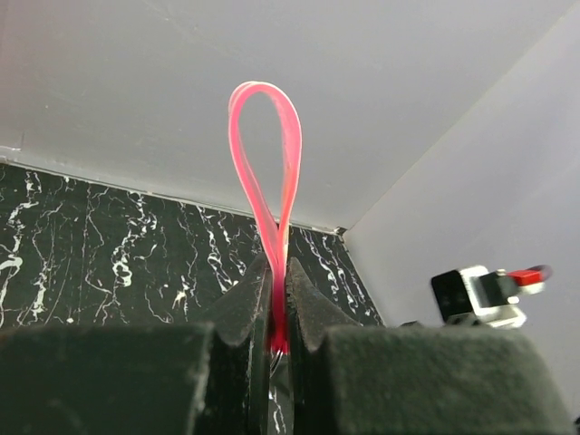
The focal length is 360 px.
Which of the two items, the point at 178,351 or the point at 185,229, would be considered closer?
the point at 178,351

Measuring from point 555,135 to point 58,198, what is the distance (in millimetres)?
831

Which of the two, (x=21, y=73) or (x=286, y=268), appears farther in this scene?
(x=21, y=73)

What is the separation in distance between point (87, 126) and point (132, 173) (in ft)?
0.359

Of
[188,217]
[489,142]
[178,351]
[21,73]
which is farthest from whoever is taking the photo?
[489,142]

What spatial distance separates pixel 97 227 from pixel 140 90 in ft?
0.714

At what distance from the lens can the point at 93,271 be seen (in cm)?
47.4

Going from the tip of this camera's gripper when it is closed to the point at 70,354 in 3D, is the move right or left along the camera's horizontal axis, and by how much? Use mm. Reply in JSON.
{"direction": "left", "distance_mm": 18}

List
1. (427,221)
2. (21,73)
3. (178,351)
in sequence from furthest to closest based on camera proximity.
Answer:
(427,221)
(21,73)
(178,351)

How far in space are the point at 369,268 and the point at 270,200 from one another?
0.308 m

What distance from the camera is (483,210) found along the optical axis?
0.693 m

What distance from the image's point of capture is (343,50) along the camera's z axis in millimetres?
598

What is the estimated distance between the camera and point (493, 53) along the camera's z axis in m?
0.681

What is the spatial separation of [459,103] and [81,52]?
70.6cm

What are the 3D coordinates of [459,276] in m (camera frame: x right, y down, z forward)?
(0.130, 0.042, 0.261)

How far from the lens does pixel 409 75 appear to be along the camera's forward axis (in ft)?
2.195

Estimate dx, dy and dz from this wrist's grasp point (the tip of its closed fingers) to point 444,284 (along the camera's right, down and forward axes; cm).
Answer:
(12.7, 3.1, 12.6)

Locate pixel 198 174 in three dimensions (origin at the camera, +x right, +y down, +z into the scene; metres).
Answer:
(-0.164, -0.087, 0.681)

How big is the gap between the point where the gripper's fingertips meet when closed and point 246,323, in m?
0.071

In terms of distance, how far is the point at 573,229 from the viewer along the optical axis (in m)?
0.574

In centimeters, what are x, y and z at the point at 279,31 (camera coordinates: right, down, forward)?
(-0.6, -29.1, 54.5)

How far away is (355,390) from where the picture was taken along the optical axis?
3.0 centimetres

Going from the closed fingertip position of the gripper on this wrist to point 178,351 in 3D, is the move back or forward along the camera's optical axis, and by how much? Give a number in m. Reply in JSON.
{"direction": "back", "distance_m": 0.117}

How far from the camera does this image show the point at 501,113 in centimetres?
70.6

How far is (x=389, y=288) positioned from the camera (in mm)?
834

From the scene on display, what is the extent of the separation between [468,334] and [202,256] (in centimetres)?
59.7

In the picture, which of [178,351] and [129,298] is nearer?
[178,351]
